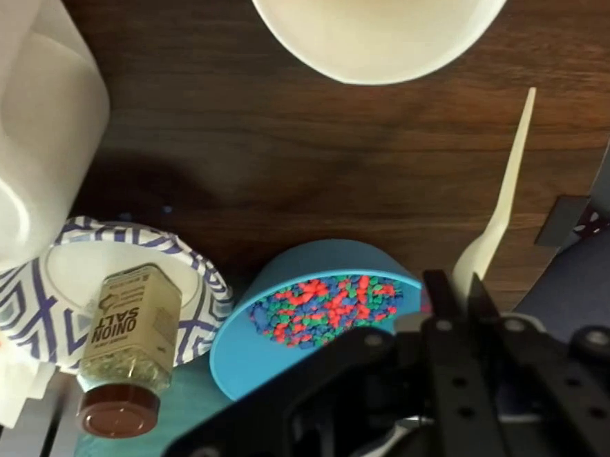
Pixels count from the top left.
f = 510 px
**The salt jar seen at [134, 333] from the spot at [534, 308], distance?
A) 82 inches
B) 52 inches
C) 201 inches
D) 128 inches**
B)

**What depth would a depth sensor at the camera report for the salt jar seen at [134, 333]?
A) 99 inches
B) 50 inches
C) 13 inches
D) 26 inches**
C)

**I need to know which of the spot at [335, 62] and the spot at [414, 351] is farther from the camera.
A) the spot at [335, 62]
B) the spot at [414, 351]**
A)

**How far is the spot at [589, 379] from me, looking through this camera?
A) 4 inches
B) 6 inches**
A)

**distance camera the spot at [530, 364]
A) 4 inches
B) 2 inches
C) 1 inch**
A)

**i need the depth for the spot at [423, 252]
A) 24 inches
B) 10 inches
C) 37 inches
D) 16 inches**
D)

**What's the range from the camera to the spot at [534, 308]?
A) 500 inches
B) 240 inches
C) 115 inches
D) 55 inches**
D)

